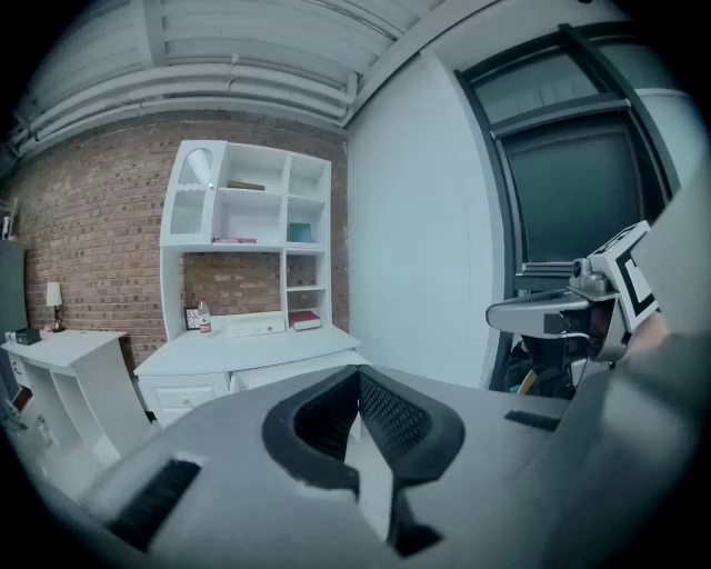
**Question:** Compute the depth of the point at <413, 257> in camera coordinates.
**Answer:** ~0.918 meters

**Question:** Give me the direct distance from the point at <410, 258> to the point at <393, 356>.
**Answer:** ~0.661 meters

**Question:** Would you say the point at <378, 145> lies more than 0.59 meters from where the camera is? (yes/no)
**Answer:** yes

**Question:** is the point at <393, 356> more distant from the lens than the point at <451, 353>
(yes/no)
**Answer:** yes

**Question:** I'd like the distance from the camera to the point at <447, 333>.
**Answer:** ~0.754 meters

